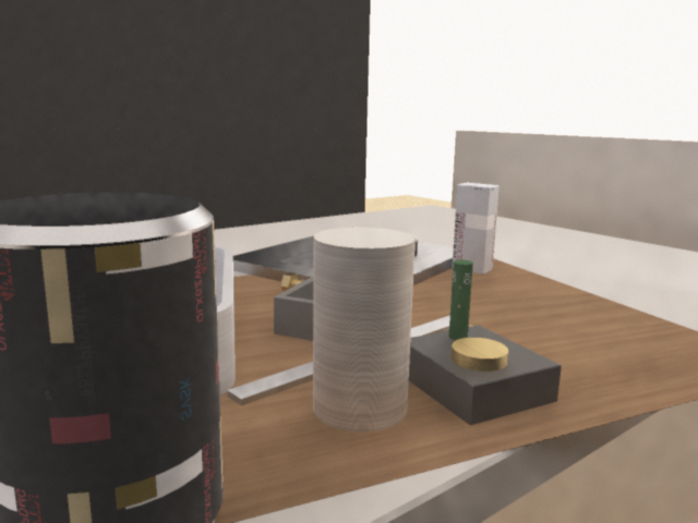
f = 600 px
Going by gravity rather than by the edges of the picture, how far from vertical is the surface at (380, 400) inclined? 0°
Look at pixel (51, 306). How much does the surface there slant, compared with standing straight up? 0°
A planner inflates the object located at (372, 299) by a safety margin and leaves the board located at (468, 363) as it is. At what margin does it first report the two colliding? 1.5 centimetres
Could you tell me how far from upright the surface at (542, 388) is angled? 0°
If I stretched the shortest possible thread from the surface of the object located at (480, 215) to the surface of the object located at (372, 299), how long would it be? 25.5 centimetres
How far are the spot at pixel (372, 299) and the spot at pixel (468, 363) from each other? 6.8 centimetres
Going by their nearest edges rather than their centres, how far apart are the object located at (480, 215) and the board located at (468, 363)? 19.2 centimetres
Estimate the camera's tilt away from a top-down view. 76°
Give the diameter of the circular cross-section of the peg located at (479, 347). 2.8 centimetres
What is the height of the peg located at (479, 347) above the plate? 0.7 centimetres
